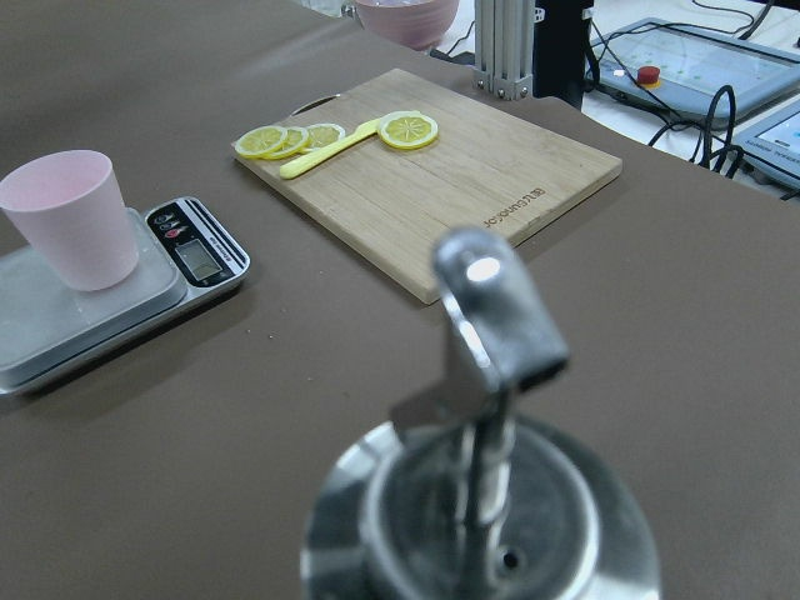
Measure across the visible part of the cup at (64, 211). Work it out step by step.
Actual size ≈ 10.3 cm
Endpoints: (46, 157), (91, 290)
Size in the image = sqrt((91 - 46)^2 + (290 - 157)^2) = 140 px
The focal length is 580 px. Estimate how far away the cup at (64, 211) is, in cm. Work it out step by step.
Depth = focal length * actual size / size in the image = 580 * 10.3 / 140 = 42.7 cm
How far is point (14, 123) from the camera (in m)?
0.767
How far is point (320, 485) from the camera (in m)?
0.346
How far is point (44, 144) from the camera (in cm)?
71.2
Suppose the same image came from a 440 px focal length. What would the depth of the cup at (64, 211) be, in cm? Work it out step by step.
Depth = focal length * actual size / size in the image = 440 * 10.3 / 140 = 32.4 cm
